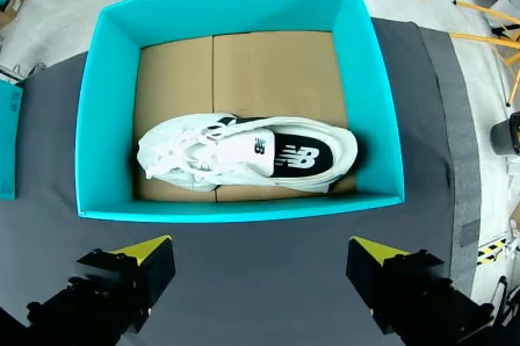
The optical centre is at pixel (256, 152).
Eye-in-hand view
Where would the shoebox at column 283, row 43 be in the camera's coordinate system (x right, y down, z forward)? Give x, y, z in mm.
(36, -184, 383)
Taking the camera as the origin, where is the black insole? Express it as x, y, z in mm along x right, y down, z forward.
(52, 5, 313)
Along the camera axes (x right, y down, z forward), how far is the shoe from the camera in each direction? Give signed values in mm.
(-82, -1, 282)
